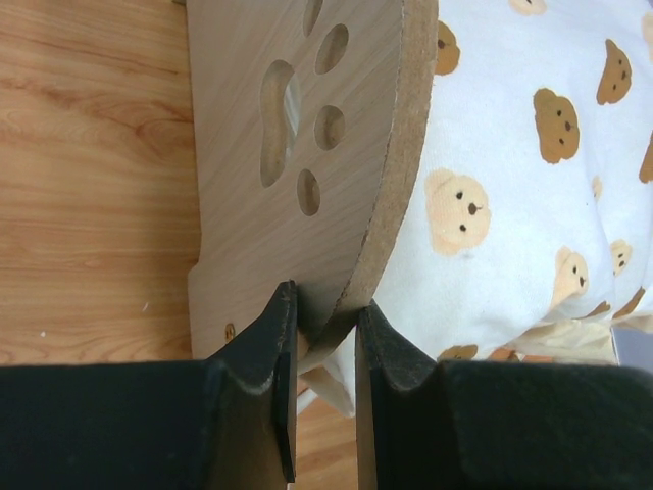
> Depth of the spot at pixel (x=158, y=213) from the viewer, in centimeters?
31.4 centimeters
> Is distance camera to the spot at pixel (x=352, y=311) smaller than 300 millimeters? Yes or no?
Yes
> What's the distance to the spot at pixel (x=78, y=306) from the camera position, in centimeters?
27.6 centimeters
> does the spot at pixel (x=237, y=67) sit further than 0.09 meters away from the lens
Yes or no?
Yes
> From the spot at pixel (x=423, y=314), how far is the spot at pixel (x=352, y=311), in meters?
0.075 meters
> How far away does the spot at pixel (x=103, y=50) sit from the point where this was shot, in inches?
12.3 inches
